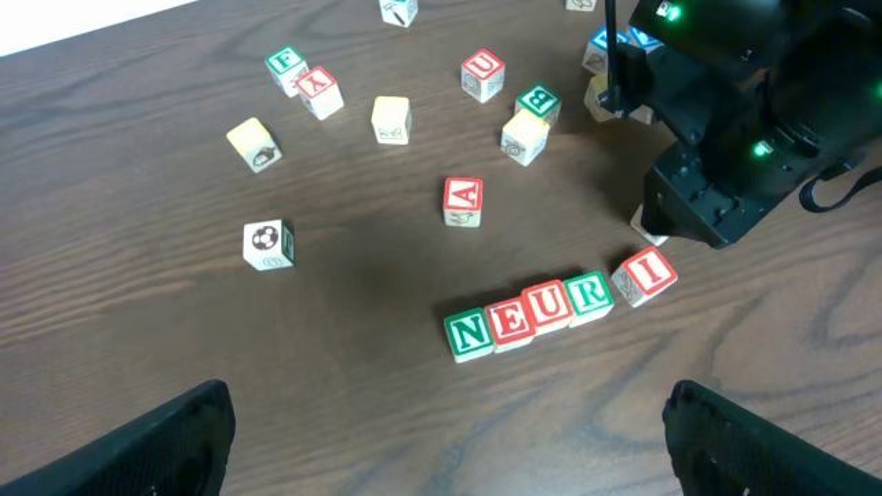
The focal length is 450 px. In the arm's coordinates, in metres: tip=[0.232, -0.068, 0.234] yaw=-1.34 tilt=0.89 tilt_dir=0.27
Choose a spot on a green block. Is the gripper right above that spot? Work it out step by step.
Green block: at (466, 328)
Going straight down, the gripper lands at: (454, 439)
Gap right in the image: about 0.009 m
Gap up in the image: about 0.072 m
Image right, in the arm's axes = (cos(yaw), sin(yaw)) = (cos(-1.34), sin(-1.34)) = (0.229, -0.973)
Image up, in the arm's axes = (-sin(yaw), cos(yaw)) = (0.973, 0.229)
Move = gap right * image right + gap up * image up = 0.009 * (0.229, -0.973) + 0.072 * (0.973, 0.229) = (0.072, 0.008) m
New position = tip + move = (0.232, -0.068) + (0.072, 0.008) = (0.304, -0.060) m
Length of the move = sqrt(0.072^2 + 0.008^2) = 0.072 m
Lined up (within 0.02 m)? 0.072 >= 0.02, so no
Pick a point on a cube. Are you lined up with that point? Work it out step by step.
Cube: at (268, 239)
Going straight down, the gripper lands at: (454, 439)
Gap right in the image: about -0.146 m
Gap up in the image: about 0.142 m
Image right, in the arm's axes = (cos(yaw), sin(yaw)) = (cos(-1.34), sin(-1.34)) = (0.229, -0.973)
Image up, in the arm's axes = (-sin(yaw), cos(yaw)) = (0.973, 0.229)
Move = gap right * image right + gap up * image up = -0.146 * (0.229, -0.973) + 0.142 * (0.973, 0.229) = (0.105, 0.175) m
New position = tip + move = (0.232, -0.068) + (0.105, 0.175) = (0.337, 0.107) m
Length of the move = sqrt(0.105^2 + 0.175^2) = 0.204 m
Lined up (within 0.02 m)? 0.204 >= 0.02, so no
